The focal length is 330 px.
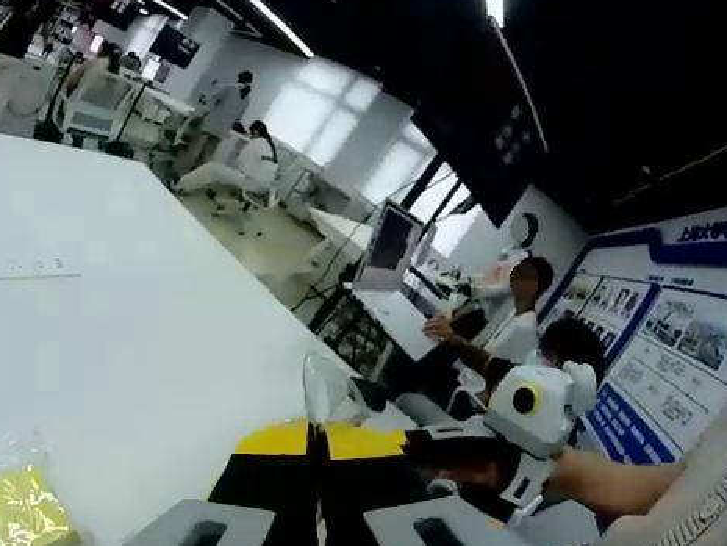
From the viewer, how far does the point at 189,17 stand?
14.559 feet

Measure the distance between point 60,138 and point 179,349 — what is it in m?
2.77

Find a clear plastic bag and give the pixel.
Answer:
(327, 388)

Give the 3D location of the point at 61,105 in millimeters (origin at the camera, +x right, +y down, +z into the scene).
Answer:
(-2302, -1336, 1513)

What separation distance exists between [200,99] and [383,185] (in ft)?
9.48

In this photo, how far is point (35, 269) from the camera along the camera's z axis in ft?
1.01

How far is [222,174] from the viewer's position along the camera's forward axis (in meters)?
3.05

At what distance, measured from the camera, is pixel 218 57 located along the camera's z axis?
5.20 meters

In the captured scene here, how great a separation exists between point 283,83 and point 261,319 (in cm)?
571.3

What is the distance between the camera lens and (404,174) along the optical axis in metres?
4.86

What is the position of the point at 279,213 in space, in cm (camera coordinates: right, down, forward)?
(-127.1, -90.6, 486.1)

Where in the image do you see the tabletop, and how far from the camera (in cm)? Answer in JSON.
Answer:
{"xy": [122, 172], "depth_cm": 77.5}

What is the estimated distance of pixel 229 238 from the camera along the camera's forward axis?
2.95 metres

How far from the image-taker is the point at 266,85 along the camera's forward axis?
5.12m

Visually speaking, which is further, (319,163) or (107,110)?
(319,163)

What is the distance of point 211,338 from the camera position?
0.51 metres

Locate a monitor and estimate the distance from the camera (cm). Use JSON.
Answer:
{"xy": [388, 243], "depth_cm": 91.6}

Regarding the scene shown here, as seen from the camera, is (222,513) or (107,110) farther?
(107,110)

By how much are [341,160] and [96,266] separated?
489.5cm

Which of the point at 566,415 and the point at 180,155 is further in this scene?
the point at 180,155
